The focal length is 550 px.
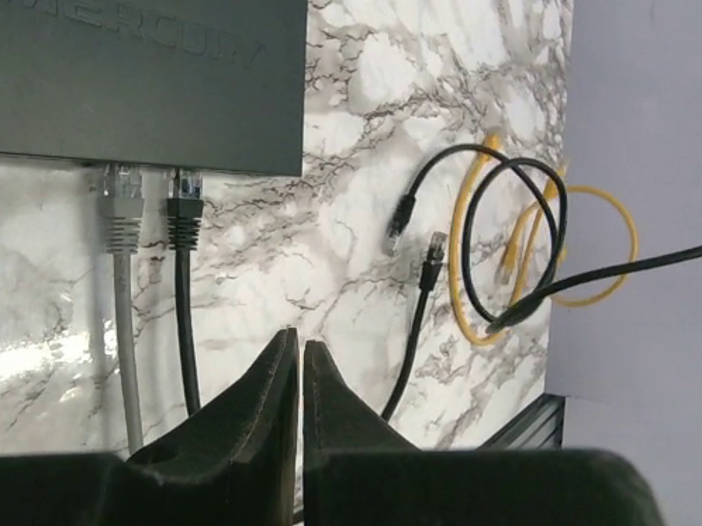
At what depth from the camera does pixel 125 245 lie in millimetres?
206

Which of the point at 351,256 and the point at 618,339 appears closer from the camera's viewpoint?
the point at 351,256

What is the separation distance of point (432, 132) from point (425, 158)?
2.1 cm

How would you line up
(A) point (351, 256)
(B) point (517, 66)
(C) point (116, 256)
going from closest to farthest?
(C) point (116, 256), (A) point (351, 256), (B) point (517, 66)

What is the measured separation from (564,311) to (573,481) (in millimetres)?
742

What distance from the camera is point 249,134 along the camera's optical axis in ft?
0.78

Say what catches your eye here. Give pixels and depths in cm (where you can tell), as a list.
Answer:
- coiled yellow cable (573, 242)
- black plug (184, 210): 22.5 cm
- switch (94, 52): 18.0 cm
- grey plug (120, 210): 20.1 cm

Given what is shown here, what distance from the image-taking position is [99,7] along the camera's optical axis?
7.10 inches

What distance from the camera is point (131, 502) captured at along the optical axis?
3.3cm

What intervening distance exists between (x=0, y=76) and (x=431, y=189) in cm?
31.1

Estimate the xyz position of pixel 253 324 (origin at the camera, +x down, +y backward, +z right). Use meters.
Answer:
(0.032, -0.286, -0.051)

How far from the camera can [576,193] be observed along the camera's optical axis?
2.305 ft

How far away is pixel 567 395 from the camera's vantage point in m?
0.74

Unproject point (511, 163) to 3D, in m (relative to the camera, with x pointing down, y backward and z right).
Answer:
(-0.090, -0.514, 0.146)

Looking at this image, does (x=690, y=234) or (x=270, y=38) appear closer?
(x=270, y=38)

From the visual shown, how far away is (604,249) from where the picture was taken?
2.267ft

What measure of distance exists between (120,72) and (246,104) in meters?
0.06

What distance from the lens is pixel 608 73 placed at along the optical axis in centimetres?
66.9
